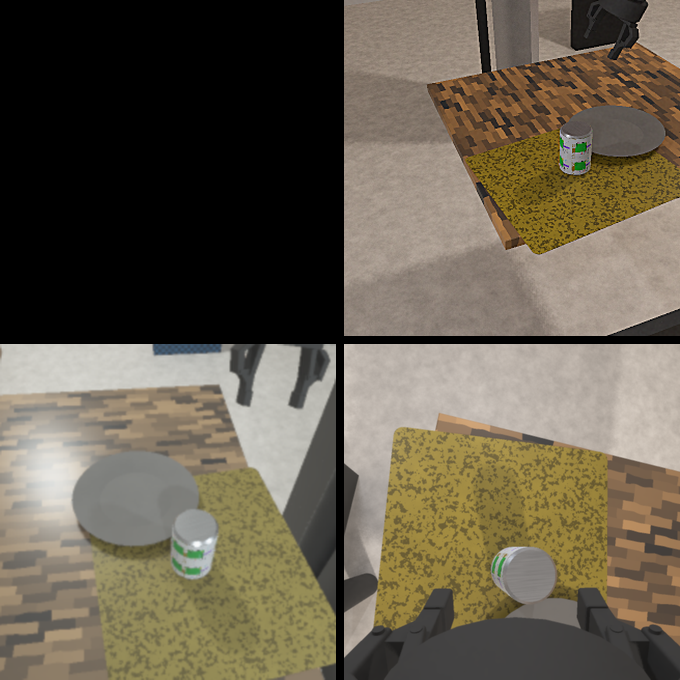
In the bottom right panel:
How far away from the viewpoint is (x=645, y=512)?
0.553m

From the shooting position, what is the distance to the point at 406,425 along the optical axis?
124.4 centimetres

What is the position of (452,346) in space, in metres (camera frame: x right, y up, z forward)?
(-0.269, 0.760, 1.333)

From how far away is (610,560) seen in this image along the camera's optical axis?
0.525m

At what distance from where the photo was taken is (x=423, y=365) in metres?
1.291

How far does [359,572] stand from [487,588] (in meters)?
0.877

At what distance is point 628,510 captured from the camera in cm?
54.5

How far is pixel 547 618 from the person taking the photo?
0.476 meters

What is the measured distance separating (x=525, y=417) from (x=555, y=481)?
936 millimetres

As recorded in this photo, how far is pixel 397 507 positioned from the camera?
455 millimetres

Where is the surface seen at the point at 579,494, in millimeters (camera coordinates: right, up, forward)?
(122, 32, 526)

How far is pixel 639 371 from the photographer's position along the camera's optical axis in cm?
154.2

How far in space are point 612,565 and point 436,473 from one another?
34.7 centimetres

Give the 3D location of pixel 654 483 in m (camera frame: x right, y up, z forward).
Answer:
(0.274, 0.056, 0.565)

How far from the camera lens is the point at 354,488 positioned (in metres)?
1.153

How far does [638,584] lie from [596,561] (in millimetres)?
92
